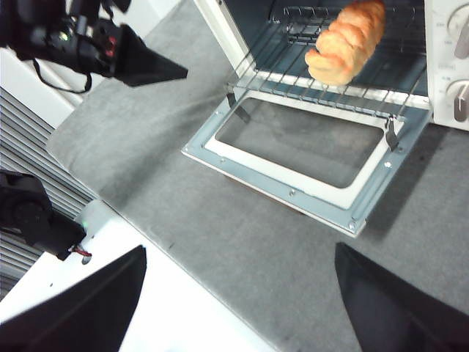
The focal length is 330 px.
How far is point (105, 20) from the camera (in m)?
0.374
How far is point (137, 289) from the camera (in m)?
0.112
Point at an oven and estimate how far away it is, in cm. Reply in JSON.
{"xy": [319, 147], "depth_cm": 44.4}
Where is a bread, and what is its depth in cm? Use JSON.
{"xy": [347, 44], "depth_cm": 34.8}
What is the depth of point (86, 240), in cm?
54.2
